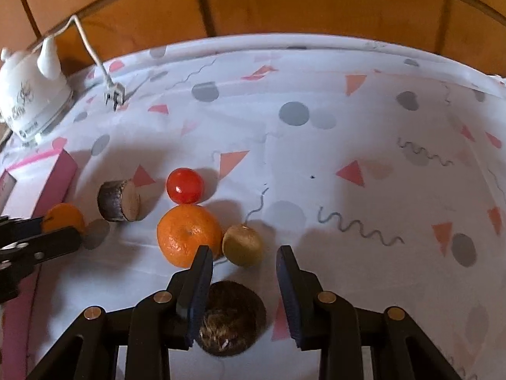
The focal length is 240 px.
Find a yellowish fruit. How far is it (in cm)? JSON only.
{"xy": [242, 245], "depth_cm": 13.7}
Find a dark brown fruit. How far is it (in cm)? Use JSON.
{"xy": [232, 318], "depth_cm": 10.9}
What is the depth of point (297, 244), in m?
0.153
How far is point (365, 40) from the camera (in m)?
0.276
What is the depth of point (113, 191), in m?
0.156
